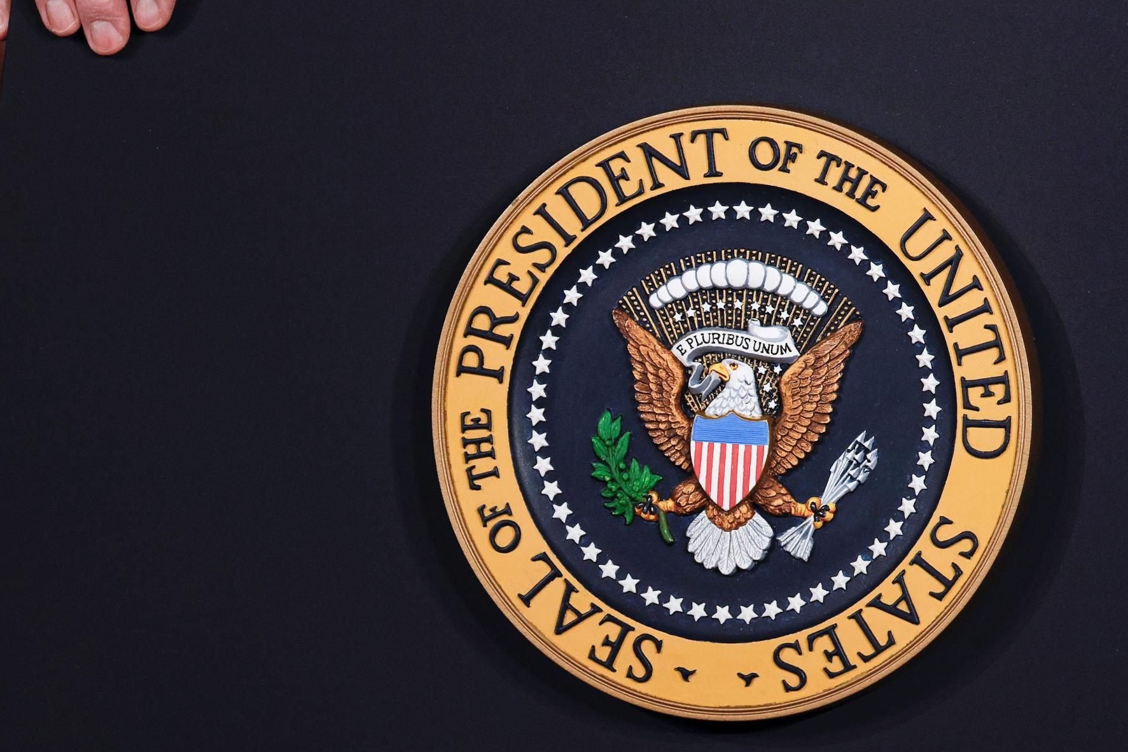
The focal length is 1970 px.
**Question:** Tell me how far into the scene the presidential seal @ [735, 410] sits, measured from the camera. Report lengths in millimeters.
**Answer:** 766

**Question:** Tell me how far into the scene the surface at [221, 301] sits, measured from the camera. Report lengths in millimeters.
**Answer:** 796

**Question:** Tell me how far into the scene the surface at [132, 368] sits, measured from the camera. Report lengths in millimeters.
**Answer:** 799

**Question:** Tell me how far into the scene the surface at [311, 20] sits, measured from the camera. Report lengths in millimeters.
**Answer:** 803

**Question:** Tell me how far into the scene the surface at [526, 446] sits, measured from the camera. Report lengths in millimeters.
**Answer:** 777

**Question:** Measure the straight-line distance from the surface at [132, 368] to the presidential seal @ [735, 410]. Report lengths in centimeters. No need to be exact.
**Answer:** 25

